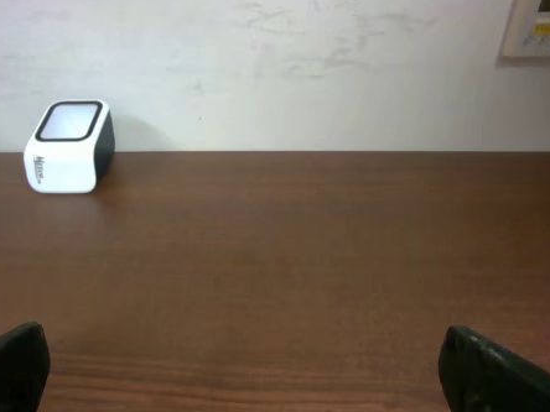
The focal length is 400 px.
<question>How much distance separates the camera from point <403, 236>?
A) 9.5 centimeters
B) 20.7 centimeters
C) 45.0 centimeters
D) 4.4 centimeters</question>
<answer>C)</answer>
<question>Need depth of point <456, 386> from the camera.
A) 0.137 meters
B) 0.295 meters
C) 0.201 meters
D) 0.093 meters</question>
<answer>D)</answer>
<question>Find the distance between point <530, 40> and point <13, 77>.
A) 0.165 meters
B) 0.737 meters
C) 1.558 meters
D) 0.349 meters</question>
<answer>B)</answer>
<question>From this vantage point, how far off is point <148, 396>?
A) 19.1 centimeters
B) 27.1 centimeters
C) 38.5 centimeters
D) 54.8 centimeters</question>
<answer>B)</answer>
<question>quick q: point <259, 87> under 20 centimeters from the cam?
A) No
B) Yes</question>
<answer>A)</answer>
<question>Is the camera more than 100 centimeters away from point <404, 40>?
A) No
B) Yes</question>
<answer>A)</answer>
